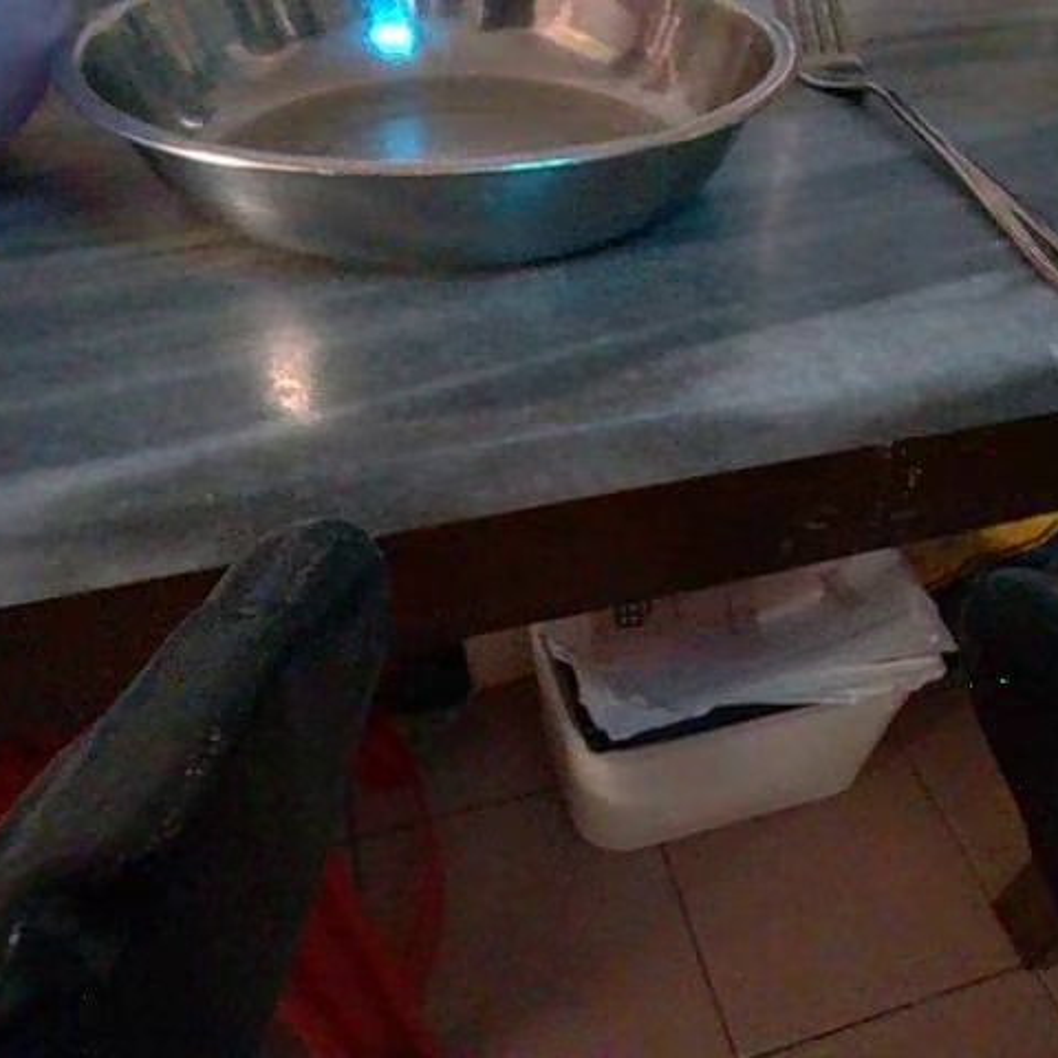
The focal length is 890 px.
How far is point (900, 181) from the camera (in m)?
0.219
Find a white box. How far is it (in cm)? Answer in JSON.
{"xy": [644, 794], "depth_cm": 74.0}
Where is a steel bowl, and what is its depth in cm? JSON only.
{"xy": [463, 133], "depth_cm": 22.9}
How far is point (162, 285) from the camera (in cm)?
17.6
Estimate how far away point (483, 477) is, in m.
0.154
